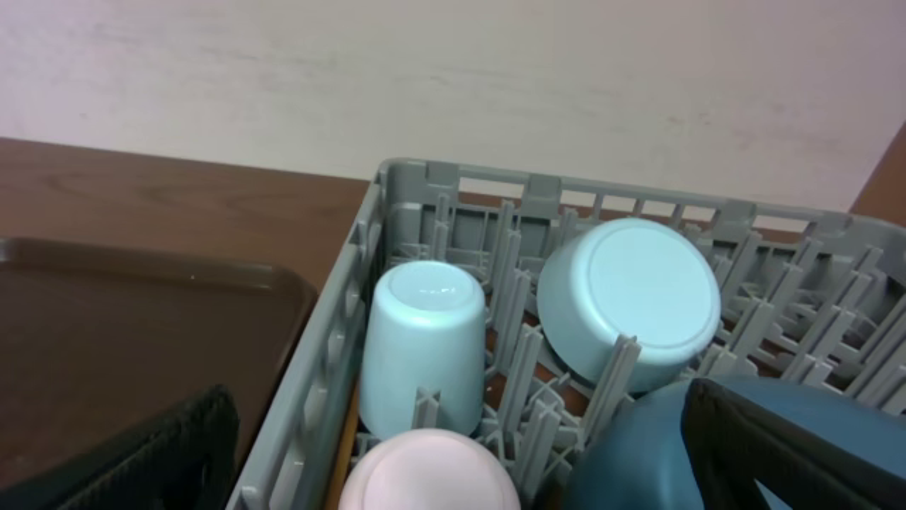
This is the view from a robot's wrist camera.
Check whether the light blue cup at column 426, row 323 sits less than 6 centimetres away from the jaw tips. Yes or no? -> No
how much distance between gripper fingers and the grey rack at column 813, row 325
[centimeters] Round it. Reply in plain English. -> Measured from the fingertips, the grey rack is 42 centimetres away.
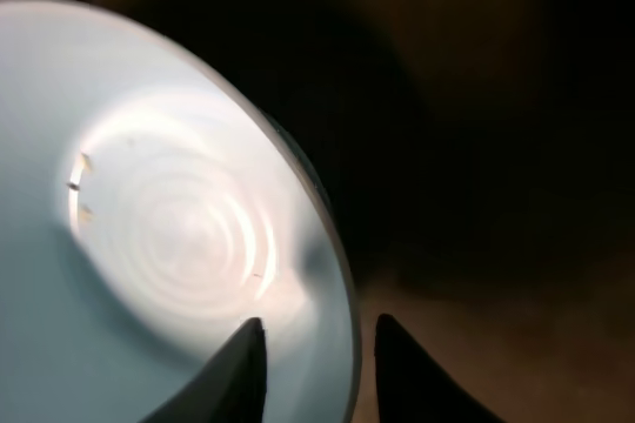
Check whether the white bowl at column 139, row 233 sits less than 5 centimetres away from the jaw tips. Yes or no? -> No
